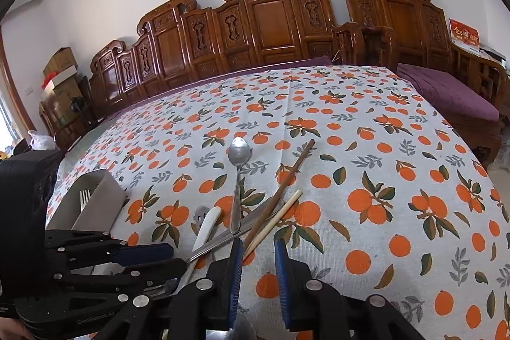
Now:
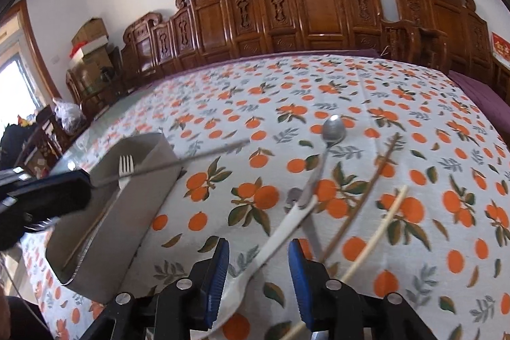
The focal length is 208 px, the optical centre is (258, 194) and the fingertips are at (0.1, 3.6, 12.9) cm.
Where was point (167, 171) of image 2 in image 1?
[113, 201]
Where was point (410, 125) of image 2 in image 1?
[327, 129]
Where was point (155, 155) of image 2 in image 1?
[102, 189]
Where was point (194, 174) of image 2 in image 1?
[134, 201]
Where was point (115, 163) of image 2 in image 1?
[77, 198]
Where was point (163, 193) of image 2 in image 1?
[112, 219]
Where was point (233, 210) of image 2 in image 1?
[156, 229]
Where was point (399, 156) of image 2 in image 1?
[305, 163]
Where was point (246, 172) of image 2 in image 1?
[169, 197]
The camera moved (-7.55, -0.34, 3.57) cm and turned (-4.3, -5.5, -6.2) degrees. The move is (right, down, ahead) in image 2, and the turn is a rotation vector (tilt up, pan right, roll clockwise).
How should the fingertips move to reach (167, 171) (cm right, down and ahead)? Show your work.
In image 1: (113, 201)
Lens distortion: too large to triangulate
Depth by eye ≈ 22.4 cm
Right of the camera ≈ -10.7 cm
Down from the camera ≈ -2.7 cm
Offset = (right, down, depth) - fingertips = (-10.7, -2.7, 22.4) - (0.1, 3.6, 12.9) = (-10.8, -6.3, 9.5) cm
Between the fingers? no
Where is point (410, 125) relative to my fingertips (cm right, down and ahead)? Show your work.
In image 1: (327, 129)
Lens distortion: too large to triangulate
Depth by eye ≈ 21.7 cm
Right of the camera ≈ 20.6 cm
Down from the camera ≈ -9.4 cm
Offset = (right, down, depth) - fingertips = (20.6, -9.4, 21.7) - (0.1, 3.6, 12.9) = (20.5, -13.0, 8.8) cm
Between the fingers? no
